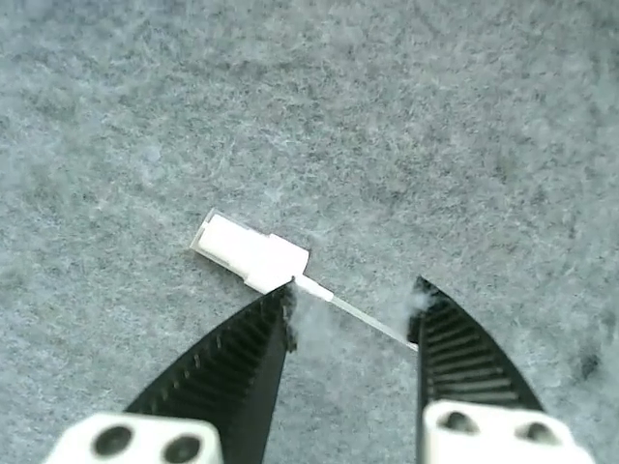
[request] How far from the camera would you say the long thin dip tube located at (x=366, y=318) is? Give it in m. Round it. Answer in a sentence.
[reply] The distance from the camera to the long thin dip tube located at (x=366, y=318) comes out to 0.20m.
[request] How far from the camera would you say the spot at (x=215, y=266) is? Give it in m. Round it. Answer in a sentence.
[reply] The distance from the camera to the spot at (x=215, y=266) comes out to 0.18m.
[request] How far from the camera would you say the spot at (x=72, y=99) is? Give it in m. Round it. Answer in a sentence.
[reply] The distance from the camera to the spot at (x=72, y=99) comes out to 0.16m.
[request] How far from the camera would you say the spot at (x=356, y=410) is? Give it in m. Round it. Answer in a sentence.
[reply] The distance from the camera to the spot at (x=356, y=410) comes out to 0.21m.
